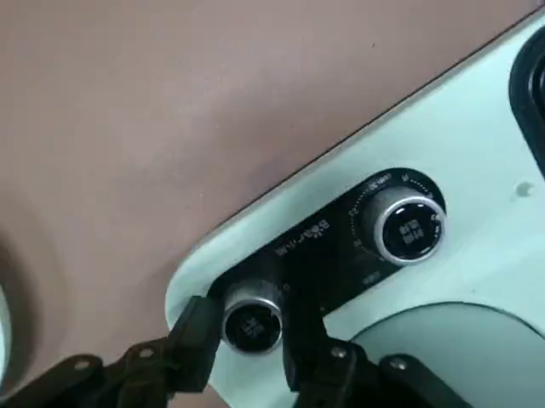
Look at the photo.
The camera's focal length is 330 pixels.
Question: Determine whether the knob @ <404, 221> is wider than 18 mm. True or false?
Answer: true

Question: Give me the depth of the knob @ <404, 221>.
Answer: Maybe 5.6 in.

